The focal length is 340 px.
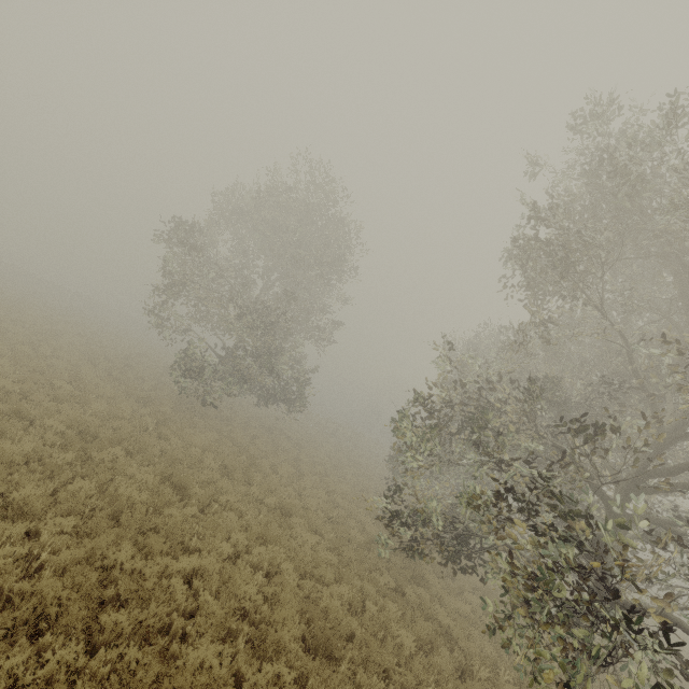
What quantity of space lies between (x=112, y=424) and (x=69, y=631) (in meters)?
8.37

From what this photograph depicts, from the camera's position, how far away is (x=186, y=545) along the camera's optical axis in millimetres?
8047

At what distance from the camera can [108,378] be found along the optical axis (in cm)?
1680

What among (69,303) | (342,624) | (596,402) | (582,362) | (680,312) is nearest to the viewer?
(342,624)

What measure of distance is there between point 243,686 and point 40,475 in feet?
20.4

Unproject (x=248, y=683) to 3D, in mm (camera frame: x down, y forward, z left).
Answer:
(5022, 5109, 1429)

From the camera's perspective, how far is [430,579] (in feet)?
38.4

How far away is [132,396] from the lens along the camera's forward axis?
16.5 m

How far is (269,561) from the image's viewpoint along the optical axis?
28.4 feet

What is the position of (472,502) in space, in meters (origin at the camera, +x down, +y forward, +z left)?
(2.90, 6.33, -2.34)

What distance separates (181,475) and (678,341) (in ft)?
42.7

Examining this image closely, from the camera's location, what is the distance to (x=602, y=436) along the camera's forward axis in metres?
6.53

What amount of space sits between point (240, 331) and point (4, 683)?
46.3 feet

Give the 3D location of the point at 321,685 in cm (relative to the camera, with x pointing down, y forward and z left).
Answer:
(586, 593, 40)

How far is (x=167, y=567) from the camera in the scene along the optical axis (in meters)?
6.85

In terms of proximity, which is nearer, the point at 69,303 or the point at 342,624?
the point at 342,624

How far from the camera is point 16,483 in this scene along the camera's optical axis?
22.8ft

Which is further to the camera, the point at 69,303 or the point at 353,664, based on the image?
the point at 69,303

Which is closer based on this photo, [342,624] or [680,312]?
[342,624]

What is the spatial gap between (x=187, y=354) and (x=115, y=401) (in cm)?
451

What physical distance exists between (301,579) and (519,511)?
5.90m

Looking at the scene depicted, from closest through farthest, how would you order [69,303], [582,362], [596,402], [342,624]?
[342,624]
[596,402]
[582,362]
[69,303]

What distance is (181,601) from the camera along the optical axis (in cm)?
614
